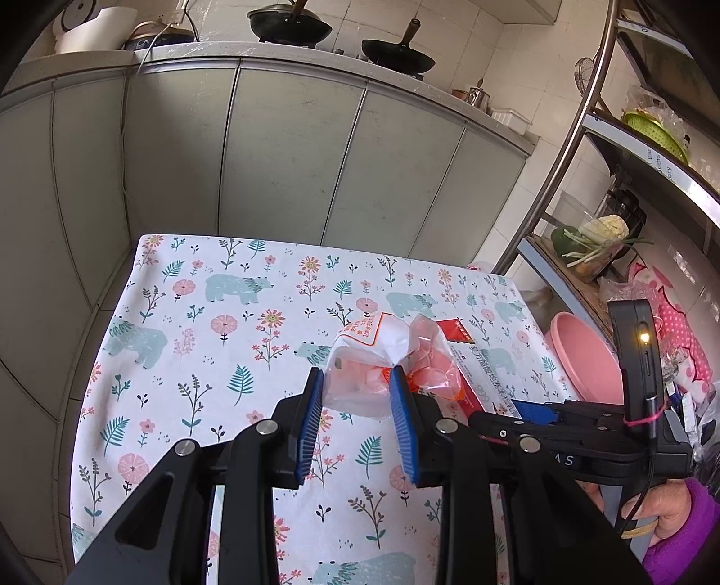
Given the spot at <179, 463> and the floral tablecloth at <216, 351>, the farther one from the lens is the floral tablecloth at <216, 351>.
From the viewpoint of this photo, the spot at <322, 294> is 0.268 m away.
The estimated depth of the spot at <415, 182> from the camera is 0.939 m.
The distance from the camera to the spot at <468, 294> is 0.348 m.
